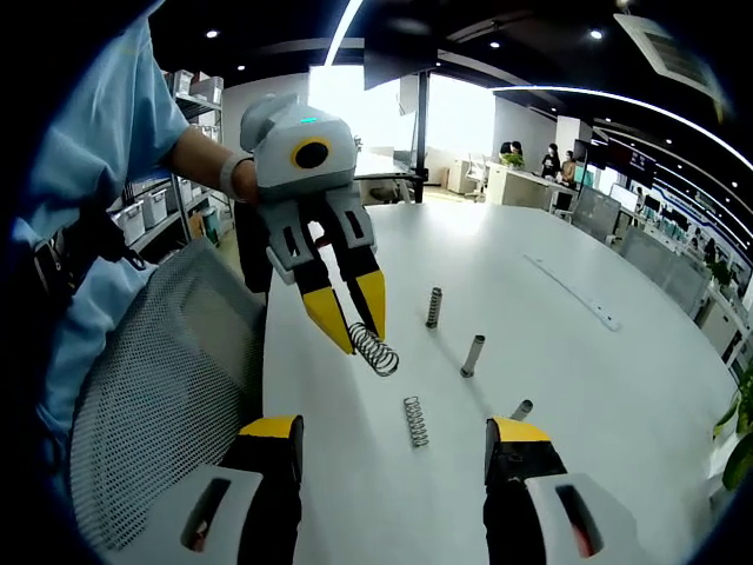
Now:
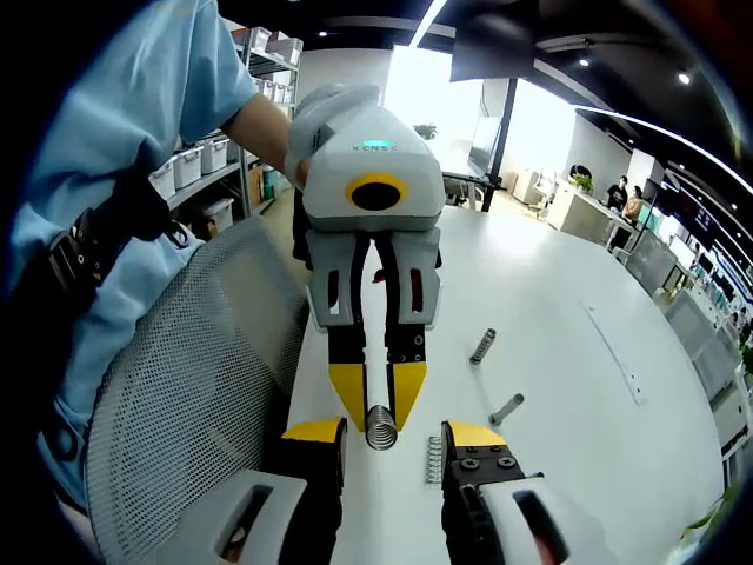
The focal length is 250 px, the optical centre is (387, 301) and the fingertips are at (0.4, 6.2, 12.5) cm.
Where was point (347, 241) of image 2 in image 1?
[291, 205]
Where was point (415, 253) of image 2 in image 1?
[346, 201]
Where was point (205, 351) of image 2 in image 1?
[173, 365]
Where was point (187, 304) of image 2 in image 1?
[151, 320]
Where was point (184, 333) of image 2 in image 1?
[151, 347]
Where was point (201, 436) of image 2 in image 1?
[179, 446]
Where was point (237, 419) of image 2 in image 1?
[211, 428]
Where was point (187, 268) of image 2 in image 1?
[147, 288]
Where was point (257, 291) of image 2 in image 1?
[213, 308]
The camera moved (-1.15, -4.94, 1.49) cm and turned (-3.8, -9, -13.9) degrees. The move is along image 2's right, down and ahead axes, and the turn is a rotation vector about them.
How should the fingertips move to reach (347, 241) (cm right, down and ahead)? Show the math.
Match in image 1: (291, 205)
Lens distortion: too large to triangulate
Estimated depth ≈ 14.9 cm
Right of the camera = (x − centre x) × depth / focal length = (347 − 387) × 14.9 / 250 = -2.4 cm
Down from the camera = (y − centre y) × depth / focal length = (241 − 301) × 14.9 / 250 = -3.6 cm
From the fingertips = (right, down, depth) − fingertips = (-2.4, -3.6, 14.9) − (0.4, 6.2, 12.5) = (-2.8, -9.8, 2.4) cm
Is that point where the fingertips would close? no
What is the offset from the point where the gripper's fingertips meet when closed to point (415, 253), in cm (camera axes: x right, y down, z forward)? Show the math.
Match in image 1: (346, 201)
Lens distortion: too large to triangulate
Estimated depth ≈ 15.5 cm
Right of the camera = (x − centre x) × depth / focal length = (415 − 387) × 15.5 / 250 = 1.7 cm
Down from the camera = (y − centre y) × depth / focal length = (253 − 301) × 15.5 / 250 = -3.0 cm
From the fingertips = (right, down, depth) − fingertips = (1.7, -3.0, 15.5) − (0.4, 6.2, 12.5) = (1.3, -9.2, 3.0) cm
Is that point where the fingertips would close? no
